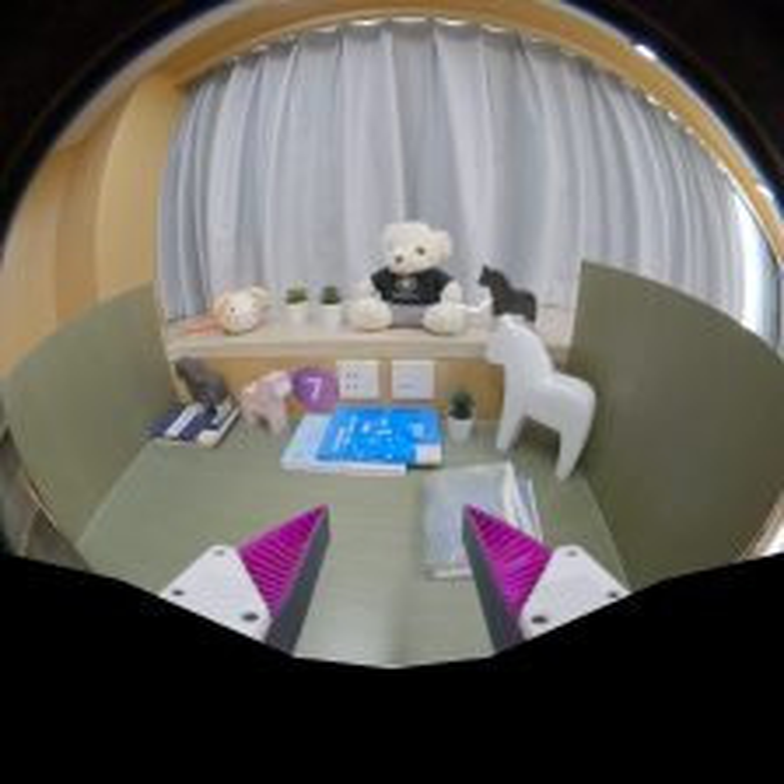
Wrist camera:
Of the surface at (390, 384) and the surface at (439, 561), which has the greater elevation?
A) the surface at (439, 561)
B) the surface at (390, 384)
B) the surface at (390, 384)
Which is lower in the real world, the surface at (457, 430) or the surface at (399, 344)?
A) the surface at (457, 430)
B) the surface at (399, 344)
A) the surface at (457, 430)
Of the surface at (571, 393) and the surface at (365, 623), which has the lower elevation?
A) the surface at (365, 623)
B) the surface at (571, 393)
A) the surface at (365, 623)
